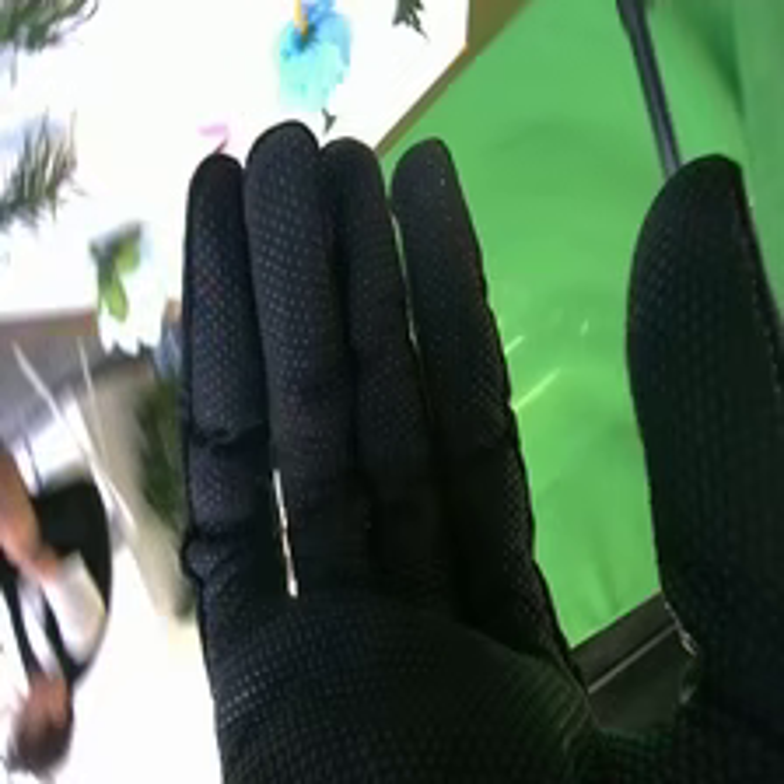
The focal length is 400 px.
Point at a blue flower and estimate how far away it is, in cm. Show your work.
Position in the image: (313, 61)
Opposite edges: (281, 61), (348, 61)
Apparent span = 348 − 281 = 67 px
Physical span ≈ 3.6 cm
Distance = focal length × physical span / apparent span = 400 × 3.6 / 67 = 21.5 cm
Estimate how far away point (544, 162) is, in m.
1.284
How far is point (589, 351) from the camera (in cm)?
136.5
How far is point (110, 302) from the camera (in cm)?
23.9
